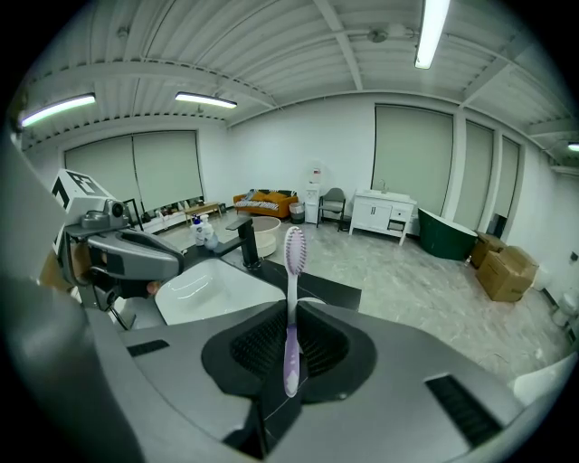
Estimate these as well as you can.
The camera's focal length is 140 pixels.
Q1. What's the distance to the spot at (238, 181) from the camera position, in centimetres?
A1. 425.5 centimetres.

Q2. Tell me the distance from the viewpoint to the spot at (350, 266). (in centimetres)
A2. 171.6 centimetres.

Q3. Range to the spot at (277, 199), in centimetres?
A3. 335.9 centimetres.

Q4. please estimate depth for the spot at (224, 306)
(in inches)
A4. 19.7 inches.

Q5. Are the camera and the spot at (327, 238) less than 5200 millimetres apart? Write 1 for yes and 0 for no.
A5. 1

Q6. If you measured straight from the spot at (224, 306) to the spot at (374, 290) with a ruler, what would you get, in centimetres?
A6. 147.1 centimetres.

